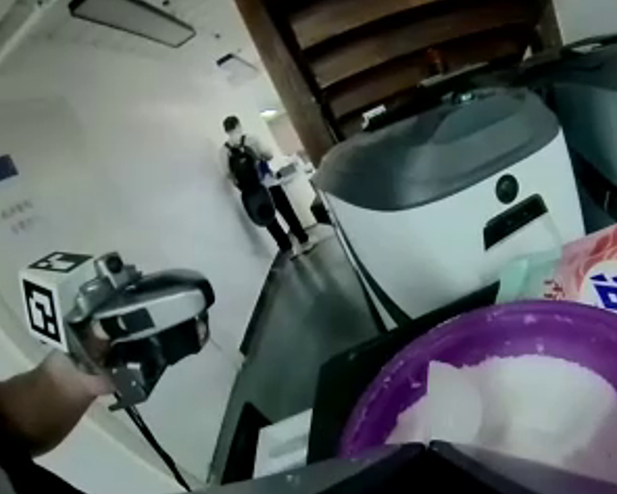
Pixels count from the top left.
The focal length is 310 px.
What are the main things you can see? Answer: Purple container, white powder, white and grey appliance, hand-held device with marker cube, person, colourful packet, ceiling lights
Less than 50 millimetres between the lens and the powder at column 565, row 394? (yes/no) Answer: no
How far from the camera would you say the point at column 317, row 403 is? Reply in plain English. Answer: The distance between the lens and the point at column 317, row 403 is 400 millimetres.
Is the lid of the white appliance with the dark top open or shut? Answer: The appliance's lid is shut.
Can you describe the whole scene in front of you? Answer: I see a tilted view of an indoor space with white walls, a dark walkway and a person standing in the background. Close to me is a purple container of white powder, with a white and grey appliance behind it. On the left, a hand holds a device with a black-and-white marker cube on it.
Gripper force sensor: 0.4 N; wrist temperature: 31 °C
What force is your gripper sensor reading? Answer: My gripper force sensor reads 0.4 N.
